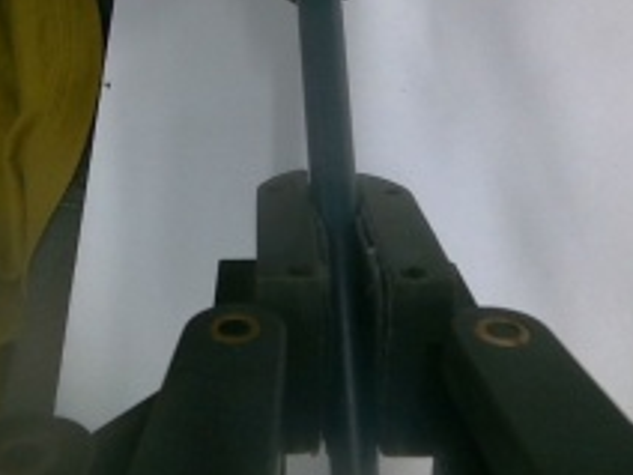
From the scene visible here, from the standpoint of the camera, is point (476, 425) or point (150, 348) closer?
point (476, 425)

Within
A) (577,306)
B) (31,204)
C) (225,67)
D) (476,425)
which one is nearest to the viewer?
(476,425)

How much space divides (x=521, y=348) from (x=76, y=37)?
10.62 inches

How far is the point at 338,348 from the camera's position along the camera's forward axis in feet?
0.298

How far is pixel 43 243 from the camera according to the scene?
0.833ft

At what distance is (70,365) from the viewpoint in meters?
0.180

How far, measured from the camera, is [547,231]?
0.167 m

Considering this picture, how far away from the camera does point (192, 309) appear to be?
0.178 m

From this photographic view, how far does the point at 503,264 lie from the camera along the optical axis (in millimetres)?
168

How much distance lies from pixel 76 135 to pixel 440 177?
0.520 ft

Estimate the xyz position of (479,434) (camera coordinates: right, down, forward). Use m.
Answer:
(0.016, 0.019, 0.065)

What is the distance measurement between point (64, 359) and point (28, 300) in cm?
8.3

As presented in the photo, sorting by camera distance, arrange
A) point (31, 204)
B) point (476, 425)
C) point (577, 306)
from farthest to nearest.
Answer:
point (31, 204)
point (577, 306)
point (476, 425)

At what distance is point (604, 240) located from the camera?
0.165 metres

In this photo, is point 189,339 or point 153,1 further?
point 153,1

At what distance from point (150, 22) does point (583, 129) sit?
0.425 feet

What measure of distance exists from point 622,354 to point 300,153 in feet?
0.308

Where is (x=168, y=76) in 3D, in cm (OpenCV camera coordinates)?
(-4.5, -4.9, 19.2)

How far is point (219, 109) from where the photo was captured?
18.7cm

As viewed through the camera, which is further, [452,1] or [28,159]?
[28,159]

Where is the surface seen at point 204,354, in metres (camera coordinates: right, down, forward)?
(-0.012, 0.012, 0.069)

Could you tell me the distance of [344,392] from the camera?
9.0 cm

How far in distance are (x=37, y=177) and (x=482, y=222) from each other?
17.9cm
